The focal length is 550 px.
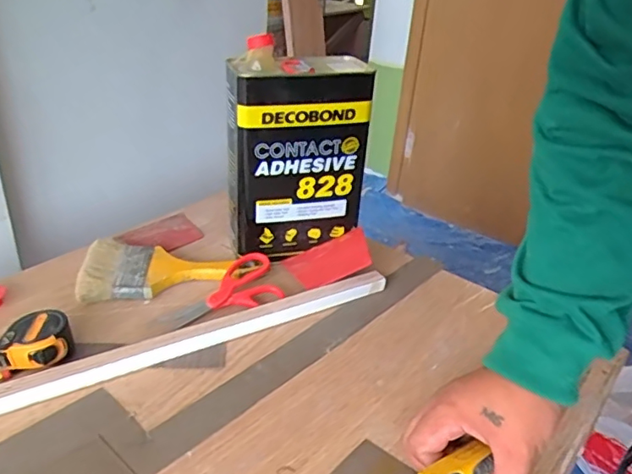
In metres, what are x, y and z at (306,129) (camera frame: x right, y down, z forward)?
(-0.011, -0.124, 0.634)

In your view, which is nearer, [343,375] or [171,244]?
[343,375]

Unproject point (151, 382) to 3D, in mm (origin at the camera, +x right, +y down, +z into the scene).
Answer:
(-161, 142, 528)

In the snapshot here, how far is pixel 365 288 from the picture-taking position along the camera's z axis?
2.184ft

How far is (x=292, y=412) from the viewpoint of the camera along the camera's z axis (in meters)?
0.506

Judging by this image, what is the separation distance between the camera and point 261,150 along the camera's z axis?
62.9 cm

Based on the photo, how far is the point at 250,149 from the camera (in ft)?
2.057

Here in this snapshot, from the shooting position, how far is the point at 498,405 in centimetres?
40.9

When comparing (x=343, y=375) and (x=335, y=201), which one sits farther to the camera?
(x=335, y=201)

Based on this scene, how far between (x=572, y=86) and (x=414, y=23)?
5.678 feet

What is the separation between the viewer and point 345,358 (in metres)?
0.575

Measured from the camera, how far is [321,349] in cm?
58.1

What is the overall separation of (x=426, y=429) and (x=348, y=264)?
27.5 cm

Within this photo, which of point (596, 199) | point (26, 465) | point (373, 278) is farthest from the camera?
point (373, 278)

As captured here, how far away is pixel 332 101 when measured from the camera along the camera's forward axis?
63.3 cm

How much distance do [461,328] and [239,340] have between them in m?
0.251

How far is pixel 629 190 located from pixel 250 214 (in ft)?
1.365

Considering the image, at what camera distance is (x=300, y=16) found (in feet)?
4.165

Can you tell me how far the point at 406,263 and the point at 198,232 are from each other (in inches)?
11.62

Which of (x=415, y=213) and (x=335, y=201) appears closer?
(x=335, y=201)

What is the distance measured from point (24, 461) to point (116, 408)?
85 millimetres

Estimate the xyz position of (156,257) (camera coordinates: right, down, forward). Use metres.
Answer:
(-0.203, 0.026, 0.684)

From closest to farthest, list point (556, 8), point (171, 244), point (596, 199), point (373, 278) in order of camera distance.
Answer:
1. point (596, 199)
2. point (373, 278)
3. point (171, 244)
4. point (556, 8)
